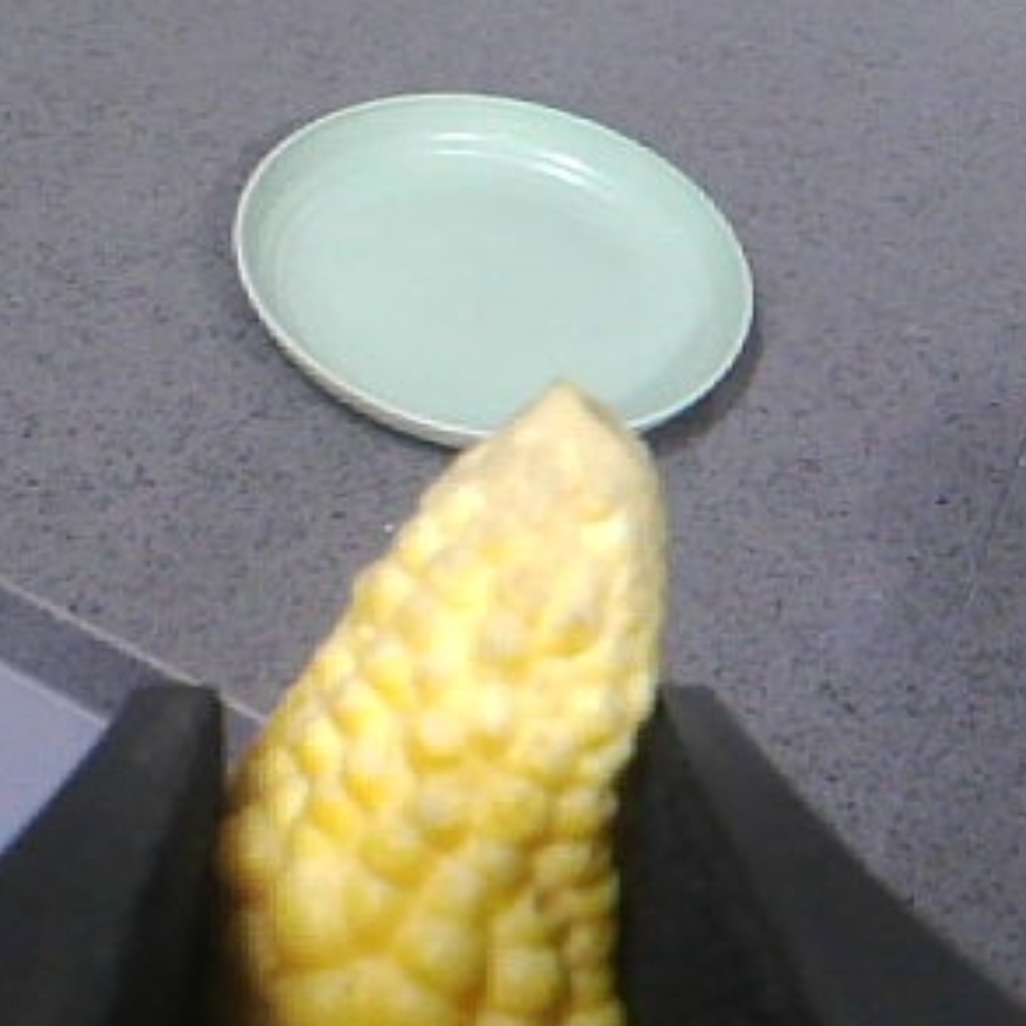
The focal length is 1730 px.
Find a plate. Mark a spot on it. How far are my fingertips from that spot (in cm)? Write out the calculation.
Where the fingertips would meet: pixel (431, 817), depth ≈ 12.0 cm
Plate: pixel (449, 253), depth ≈ 68.2 cm
Ahead = object depth − fingertip depth = 68.2 − 12.0 = 56.2 cm
Right of the fingertips ≈ 0.8 cm
Down from the fingertips ≈ -8.2 cm
Straight-line distance = √(ahead² + right² + down²) = √(56.2² + 0.8² + (-8.2)²) = 56.8 cm
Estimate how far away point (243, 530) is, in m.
0.58
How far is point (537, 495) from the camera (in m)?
0.11
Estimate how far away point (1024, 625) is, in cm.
59.6
